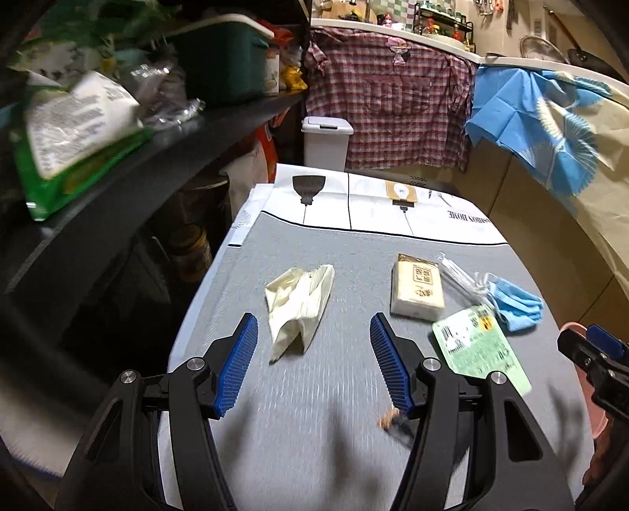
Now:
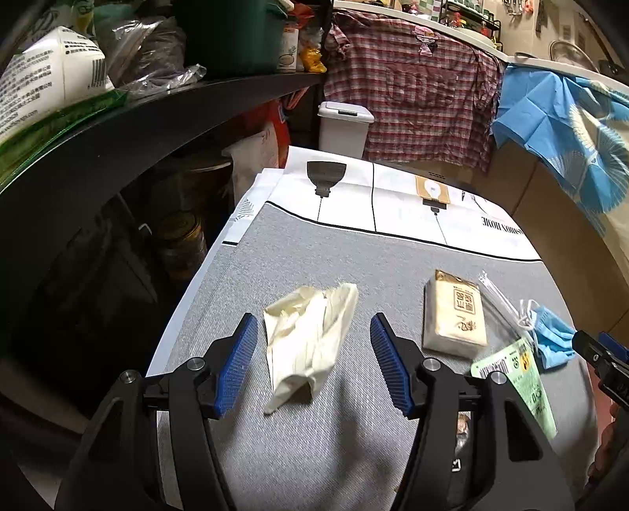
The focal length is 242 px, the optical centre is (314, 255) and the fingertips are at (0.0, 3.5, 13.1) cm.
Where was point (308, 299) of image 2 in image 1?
[297, 277]
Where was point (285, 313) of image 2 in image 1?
[281, 288]
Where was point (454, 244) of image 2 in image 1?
[421, 235]
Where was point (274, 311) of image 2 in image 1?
[273, 287]
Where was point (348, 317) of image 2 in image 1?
[327, 286]
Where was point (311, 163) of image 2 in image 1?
[295, 177]
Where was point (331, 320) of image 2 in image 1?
[313, 287]
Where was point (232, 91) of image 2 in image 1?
[229, 122]
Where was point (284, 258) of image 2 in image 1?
[277, 253]
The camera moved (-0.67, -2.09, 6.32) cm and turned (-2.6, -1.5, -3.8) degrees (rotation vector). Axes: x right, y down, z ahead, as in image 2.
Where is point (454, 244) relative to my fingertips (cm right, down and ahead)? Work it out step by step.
In image 1: (421, 235)
Lens distortion: too large to triangulate
Estimated depth ≈ 27.2 cm
Right of the camera ≈ 17.8 cm
Down from the camera ≈ -1.5 cm
Offset = (right, down, depth) − fingertips = (17.8, -1.5, 27.2) − (0.0, 3.5, 13.1) = (17.8, -5.0, 14.1) cm
Between the fingers? no
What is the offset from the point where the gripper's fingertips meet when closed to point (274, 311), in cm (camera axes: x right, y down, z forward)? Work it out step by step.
In image 1: (273, 287)
Lens distortion: small
Without the rotation = (273, 287) rotated by (2.6, 1.5, 3.8) degrees = (278, 273)
Shift in y = 273 − 311 = -38 px
Pixels from centre = 273 − 255 = 18 px
Depth = (focal length × move down − pixels from centre × move ahead) ÷ shift = (242 × (-2.09) − 18 × 6.32) ÷ (-38) = (-505.78 − 113.76) ÷ (-38) = -619.54 ÷ (-38) = 16.3 cm
Right of the camera ≈ -2.8 cm
Down from the camera ≈ 3.9 cm
Offset = (right, down, depth) − fingertips = (-2.8, 3.9, 16.3) − (0.0, 3.5, 13.1) = (-2.8, 0.4, 3.2) cm
Between the fingers? no
